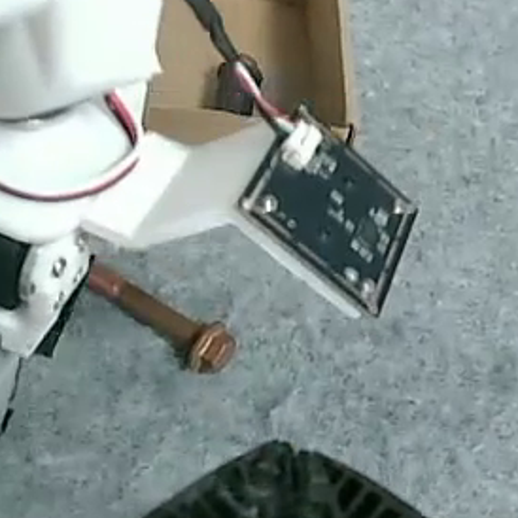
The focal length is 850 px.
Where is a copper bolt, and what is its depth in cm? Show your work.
Pixel: (207, 346)
Endpoints: (93, 290), (230, 358)
Size in pixels = √((230 − 93)² + (358 − 290)²) = 153 px
Physical size ≈ 5.8 cm
Distance from the camera = focal length × physical size / size in pixels = 850 × 5.8 / 153 = 32.2 cm
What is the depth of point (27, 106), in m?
0.158
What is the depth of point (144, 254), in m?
0.337
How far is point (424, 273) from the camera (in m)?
0.372
